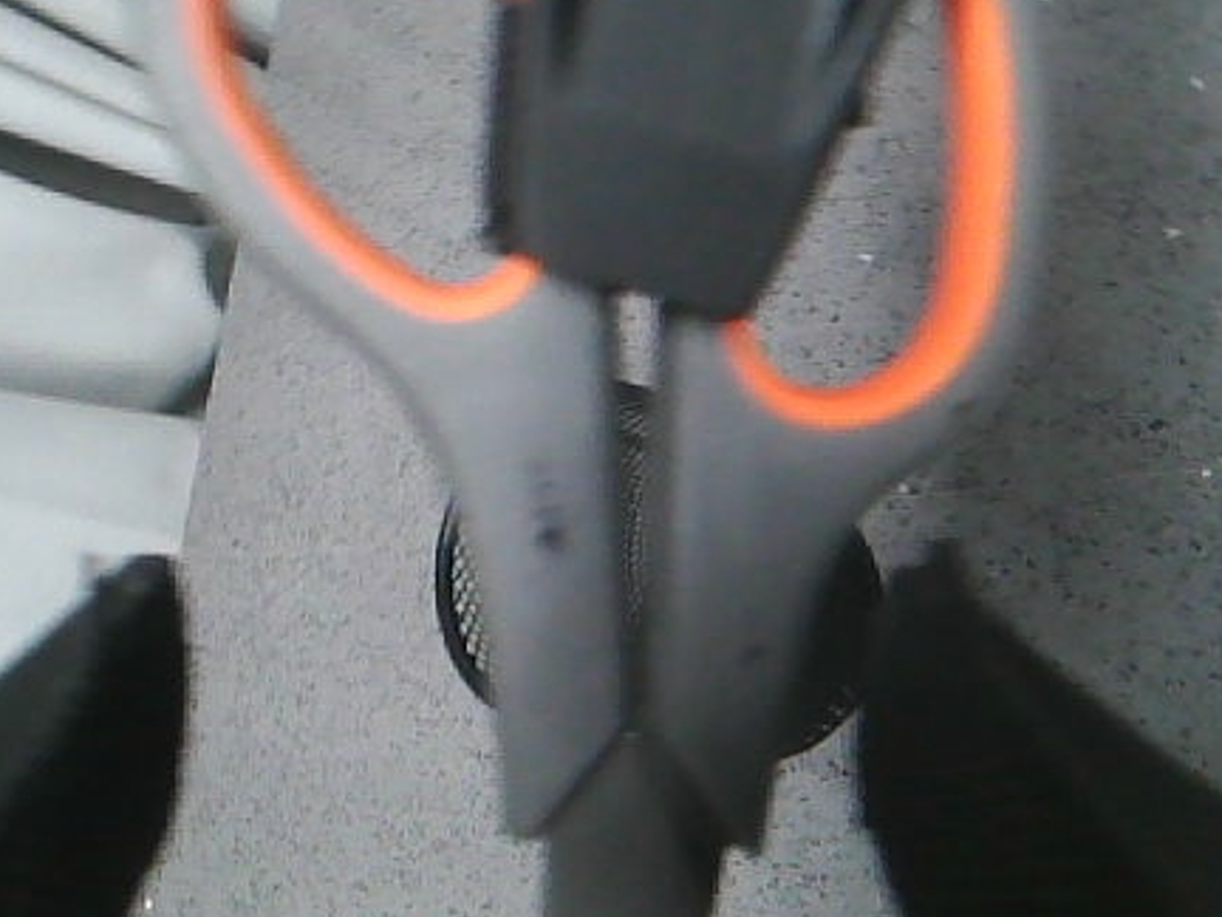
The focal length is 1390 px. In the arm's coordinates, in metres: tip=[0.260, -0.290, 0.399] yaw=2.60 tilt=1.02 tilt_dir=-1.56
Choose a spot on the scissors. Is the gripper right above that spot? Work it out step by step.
Scissors: pixel (572, 491)
Going straight down, the gripper lands at: (526, 660)
Gap right in the image ≈ 0.014 m
Gap up in the image ≈ 0.010 m
Image right, in the arm's axes = (cos(yaw), sin(yaw)) = (cos(2.60), sin(2.60)) = (-0.857, 0.516)
Image up, in the arm's axes = (-sin(yaw), cos(yaw)) = (-0.516, -0.857)
Move = gap right * image right + gap up * image up = 0.014 * (-0.857, 0.516) + 0.010 * (-0.516, -0.857) = (-0.017, -0.001) m
New position = tip + move = (0.260, -0.290) + (-0.017, -0.001) = (0.243, -0.291) m
Length of the move = sqrt((-0.017)^2 + (-0.001)^2) = 0.017 m
Lined up (within 0.02 m)? 0.017 < 0.02, so yes
